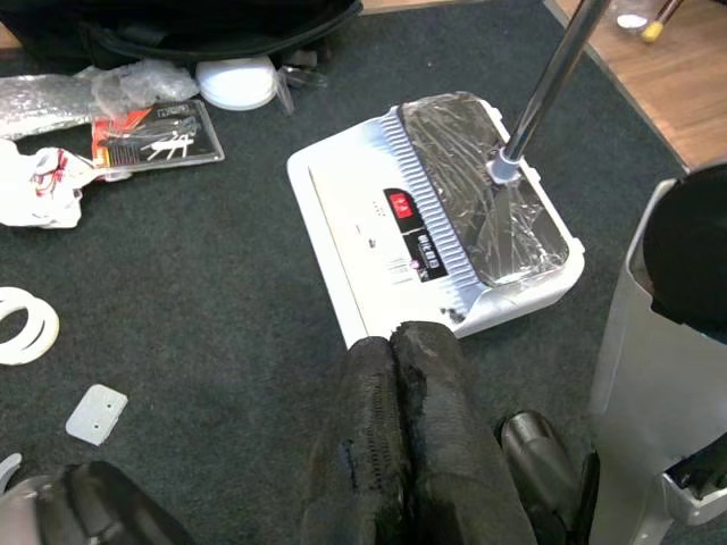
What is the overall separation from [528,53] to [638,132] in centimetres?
20.4

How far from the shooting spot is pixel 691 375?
23.9cm

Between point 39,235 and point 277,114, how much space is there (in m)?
0.30

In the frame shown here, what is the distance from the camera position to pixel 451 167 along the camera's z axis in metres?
0.46

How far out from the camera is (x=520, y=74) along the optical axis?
693 millimetres

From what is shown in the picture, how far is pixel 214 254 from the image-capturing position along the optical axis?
492 mm

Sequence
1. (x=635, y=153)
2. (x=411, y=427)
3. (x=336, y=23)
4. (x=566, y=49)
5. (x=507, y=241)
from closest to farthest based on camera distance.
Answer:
1. (x=411, y=427)
2. (x=566, y=49)
3. (x=507, y=241)
4. (x=336, y=23)
5. (x=635, y=153)

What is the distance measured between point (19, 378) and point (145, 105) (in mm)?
322

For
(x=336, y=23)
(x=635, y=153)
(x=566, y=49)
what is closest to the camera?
(x=566, y=49)

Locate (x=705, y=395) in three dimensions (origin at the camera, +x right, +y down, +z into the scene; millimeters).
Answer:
(174, 64, 238)

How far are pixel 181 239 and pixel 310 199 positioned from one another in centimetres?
14.5

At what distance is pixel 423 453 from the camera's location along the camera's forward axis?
6.2 centimetres

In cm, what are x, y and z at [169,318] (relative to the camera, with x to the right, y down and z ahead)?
(-19.8, 4.6, 45.8)

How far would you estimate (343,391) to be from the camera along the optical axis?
0.08 metres

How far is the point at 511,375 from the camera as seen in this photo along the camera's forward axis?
1.582ft

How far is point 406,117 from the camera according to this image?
0.48m

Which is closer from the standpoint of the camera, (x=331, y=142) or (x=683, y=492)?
(x=683, y=492)

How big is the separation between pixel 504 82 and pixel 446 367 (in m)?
0.69

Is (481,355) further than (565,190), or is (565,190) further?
(565,190)

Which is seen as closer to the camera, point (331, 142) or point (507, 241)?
point (507, 241)

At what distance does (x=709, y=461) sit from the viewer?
25.7 cm

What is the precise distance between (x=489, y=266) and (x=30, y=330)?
16.65 inches

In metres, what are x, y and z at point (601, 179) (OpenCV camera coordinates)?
(0.314, -0.125, 0.623)
